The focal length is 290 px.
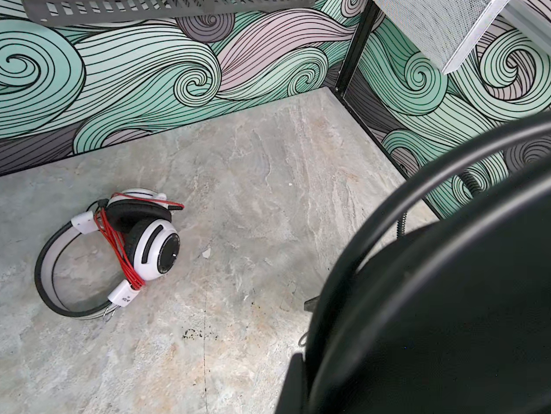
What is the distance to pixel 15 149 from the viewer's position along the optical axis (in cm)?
62.0

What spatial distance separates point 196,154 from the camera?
71.7 cm

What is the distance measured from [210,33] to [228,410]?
66.1cm

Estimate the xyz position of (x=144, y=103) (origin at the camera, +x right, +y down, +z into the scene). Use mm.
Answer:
(-282, -213, 682)

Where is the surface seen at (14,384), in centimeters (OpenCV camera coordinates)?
(-36.5, 23.4, 47.2)

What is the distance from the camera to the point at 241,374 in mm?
513

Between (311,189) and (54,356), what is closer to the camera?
(54,356)

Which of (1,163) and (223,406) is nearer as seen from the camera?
(223,406)

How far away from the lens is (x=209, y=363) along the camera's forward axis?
51.5 cm

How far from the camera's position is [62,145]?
2.164ft

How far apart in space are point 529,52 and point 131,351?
0.883 m

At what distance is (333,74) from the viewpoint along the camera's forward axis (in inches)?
36.52

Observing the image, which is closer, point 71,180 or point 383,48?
point 71,180

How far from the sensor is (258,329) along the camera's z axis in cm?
55.1

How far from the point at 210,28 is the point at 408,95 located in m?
0.530

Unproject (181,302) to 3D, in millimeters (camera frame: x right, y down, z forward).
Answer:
(-163, 158, 556)

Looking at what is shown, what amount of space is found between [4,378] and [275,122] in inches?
26.64

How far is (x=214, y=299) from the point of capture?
0.566m

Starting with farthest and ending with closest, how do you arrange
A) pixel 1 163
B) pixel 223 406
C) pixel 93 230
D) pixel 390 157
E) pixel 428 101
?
1. pixel 390 157
2. pixel 428 101
3. pixel 1 163
4. pixel 93 230
5. pixel 223 406

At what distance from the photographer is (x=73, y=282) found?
548mm

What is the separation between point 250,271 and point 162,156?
0.321 metres

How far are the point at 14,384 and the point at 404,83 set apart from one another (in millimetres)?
967

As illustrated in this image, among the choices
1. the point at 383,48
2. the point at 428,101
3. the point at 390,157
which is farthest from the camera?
the point at 390,157
